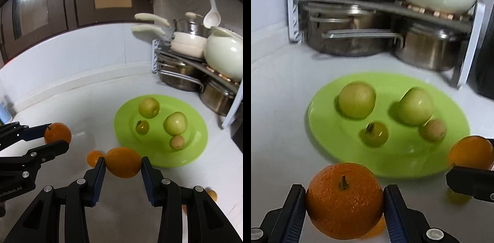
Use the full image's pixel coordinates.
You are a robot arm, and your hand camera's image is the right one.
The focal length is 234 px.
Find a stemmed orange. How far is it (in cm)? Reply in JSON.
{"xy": [344, 200], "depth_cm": 10.1}
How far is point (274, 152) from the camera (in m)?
0.272
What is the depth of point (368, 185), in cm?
10.8
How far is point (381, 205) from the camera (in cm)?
10.9
